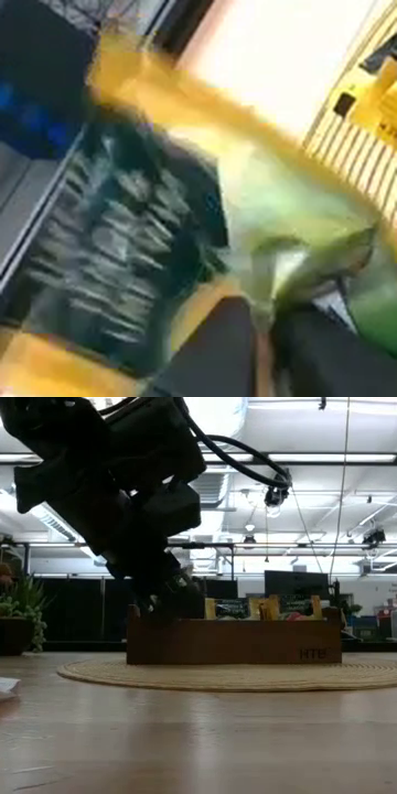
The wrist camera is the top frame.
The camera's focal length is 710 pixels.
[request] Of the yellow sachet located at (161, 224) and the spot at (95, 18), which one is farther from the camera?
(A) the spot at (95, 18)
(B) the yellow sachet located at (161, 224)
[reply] (A) the spot at (95, 18)
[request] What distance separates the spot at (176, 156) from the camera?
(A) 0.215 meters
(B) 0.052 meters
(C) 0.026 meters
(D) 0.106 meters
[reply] (D) 0.106 meters
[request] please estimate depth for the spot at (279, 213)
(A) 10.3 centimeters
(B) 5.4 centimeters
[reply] (A) 10.3 centimeters
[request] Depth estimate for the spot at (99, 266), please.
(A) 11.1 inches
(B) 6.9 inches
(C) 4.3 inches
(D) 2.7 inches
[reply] (C) 4.3 inches
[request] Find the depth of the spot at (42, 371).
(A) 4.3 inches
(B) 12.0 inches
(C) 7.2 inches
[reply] (A) 4.3 inches
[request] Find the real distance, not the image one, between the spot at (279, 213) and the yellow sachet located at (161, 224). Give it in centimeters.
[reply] 1.8 centimeters
